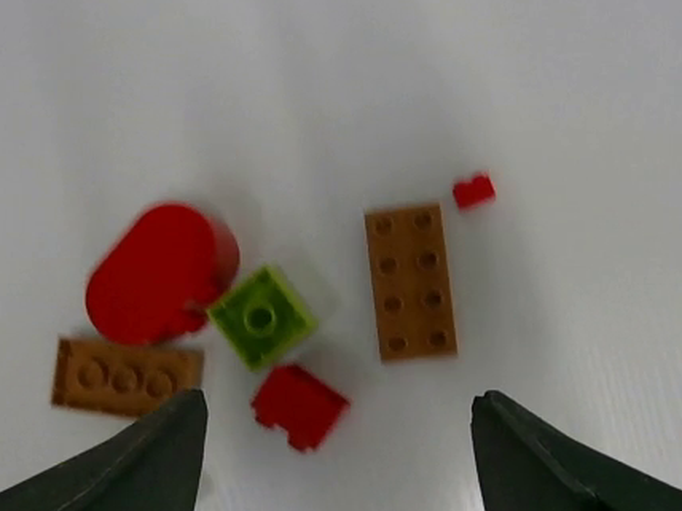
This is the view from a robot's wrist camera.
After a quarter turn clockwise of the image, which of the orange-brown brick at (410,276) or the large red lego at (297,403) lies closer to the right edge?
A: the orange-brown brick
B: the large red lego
A
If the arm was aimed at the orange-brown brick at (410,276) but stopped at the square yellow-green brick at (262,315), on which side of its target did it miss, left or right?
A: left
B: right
A
